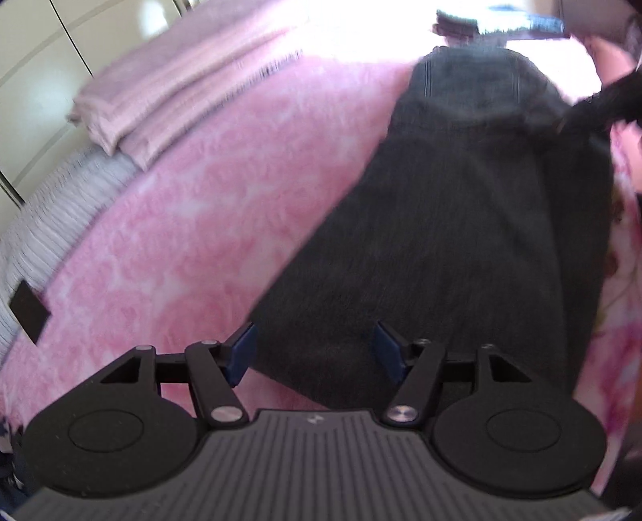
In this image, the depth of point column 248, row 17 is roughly five hundred seventy-five millimetres.
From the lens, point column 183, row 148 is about five hundred sixty-nine millimetres away.
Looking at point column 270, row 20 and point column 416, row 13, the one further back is point column 416, row 13.
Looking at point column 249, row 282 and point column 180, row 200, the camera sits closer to point column 249, row 282.
